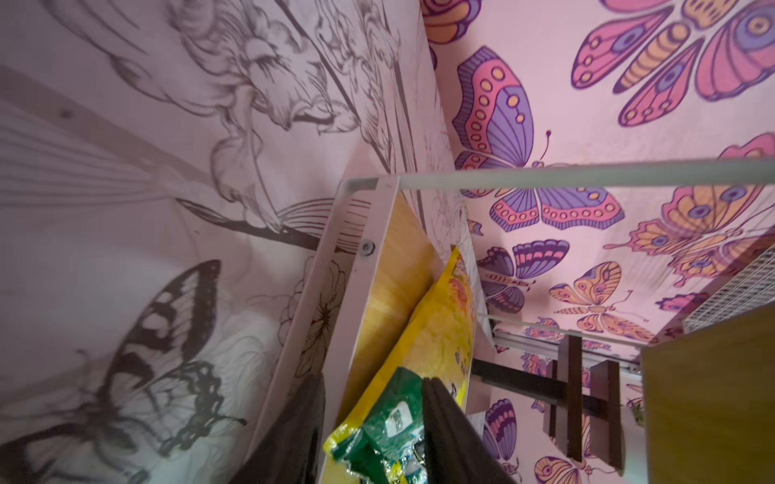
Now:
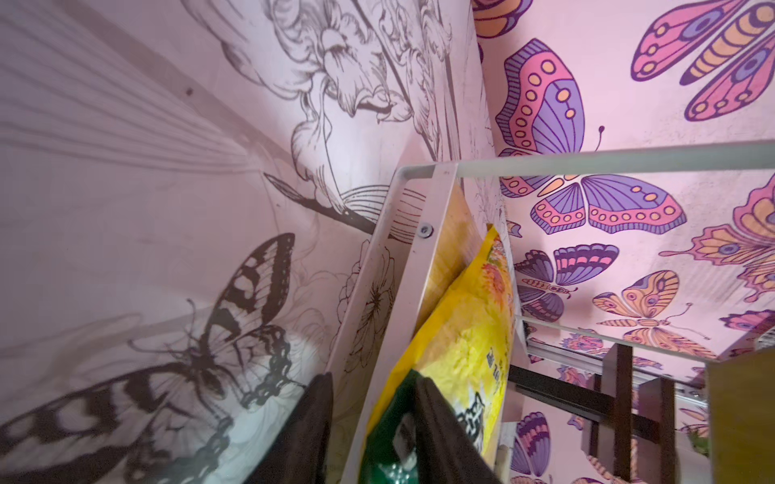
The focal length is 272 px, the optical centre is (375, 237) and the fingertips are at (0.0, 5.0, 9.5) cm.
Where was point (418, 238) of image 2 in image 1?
[360, 256]
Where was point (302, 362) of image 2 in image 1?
[236, 395]
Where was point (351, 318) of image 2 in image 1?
[294, 340]
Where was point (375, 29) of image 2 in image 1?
[311, 37]
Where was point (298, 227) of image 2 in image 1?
[225, 252]
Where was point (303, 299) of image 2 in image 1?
[235, 328]
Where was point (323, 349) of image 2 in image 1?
[262, 377]
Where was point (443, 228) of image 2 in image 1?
[386, 245]
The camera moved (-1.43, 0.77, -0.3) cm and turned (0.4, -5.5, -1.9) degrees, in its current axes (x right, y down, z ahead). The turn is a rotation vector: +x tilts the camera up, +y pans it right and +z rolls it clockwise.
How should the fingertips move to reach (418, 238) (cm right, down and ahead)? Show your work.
In image 1: (360, 256)
Lens distortion: small
Without the rotation = (360, 256) rotated by (-0.4, 5.5, 1.9) degrees = (385, 258)
Disparity in x = 385 - 418 = -33 px
Pixels from centre = 385 - 375 = 10 px
Depth = (focal length × move right - pixels from centre × move ahead) / disparity = (272 × (-1.43) - 10 × (-0.3)) / (-33) = (-388.96 - (-3)) / (-33) = -385.96 / (-33) = 11.7 cm
Right of the camera = (x - centre x) × depth / focal length = (418 - 375) × 11.7 / 272 = 1.8 cm
Down from the camera = (y - centre y) × depth / focal length = (238 - 237) × 11.7 / 272 = 0.0 cm
From the fingertips = (right, down, depth) - fingertips = (1.8, 0.0, 11.7) - (0.0, 5.0, 9.5) = (1.8, -5.0, 2.2) cm
Between the fingers? no
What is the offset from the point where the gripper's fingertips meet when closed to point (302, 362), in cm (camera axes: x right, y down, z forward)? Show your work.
In image 1: (236, 395)
Lens distortion: small
Without the rotation = (236, 395) rotated by (-0.4, 5.5, 1.9) degrees = (262, 387)
Disparity in x = 262 - 302 = -40 px
Pixels from centre = 262 - 375 = -113 px
Depth = (focal length × move right - pixels from centre × move ahead) / disparity = (272 × (-1.43) - (-113) × (-0.3)) / (-40) = (-388.96 - 33.9) / (-40) = -422.86 / (-40) = 10.6 cm
Right of the camera ≈ -2.9 cm
Down from the camera ≈ 4.6 cm
From the fingertips = (right, down, depth) - fingertips = (-2.9, 4.6, 10.6) - (0.0, 5.0, 9.5) = (-2.9, -0.4, 1.1) cm
Between the fingers? maybe
